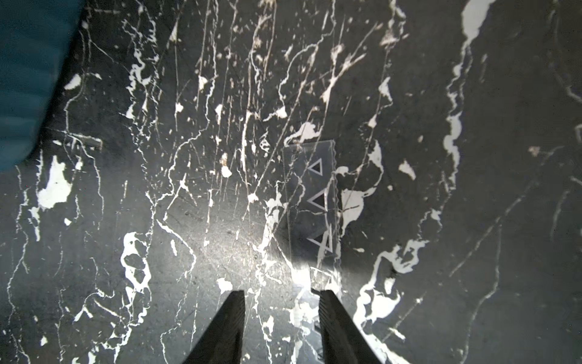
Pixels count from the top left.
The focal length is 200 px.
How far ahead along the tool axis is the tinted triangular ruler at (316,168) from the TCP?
In the pointing direction, the distance still to close between the jaws and the tinted triangular ruler at (316,168) is 2.1 inches.
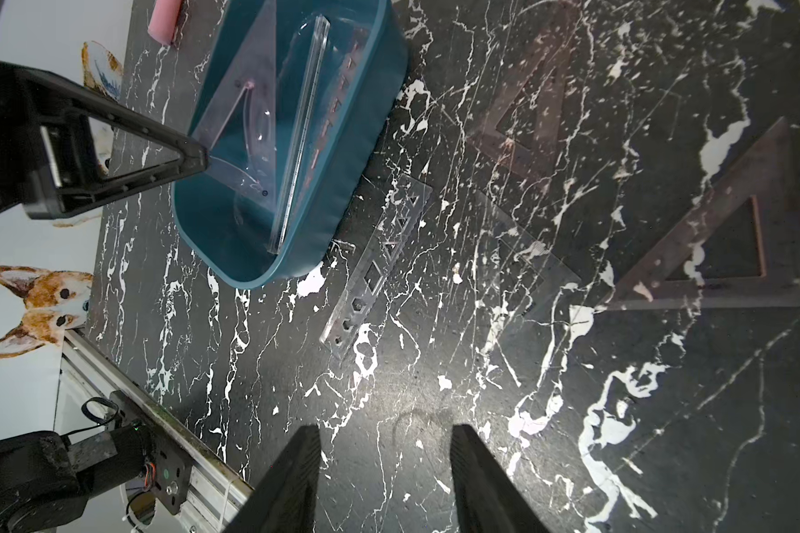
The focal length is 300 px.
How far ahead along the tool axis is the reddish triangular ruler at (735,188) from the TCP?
In the pointing direction, the distance still to close between the jaws and the reddish triangular ruler at (735,188) is 3.9 inches.
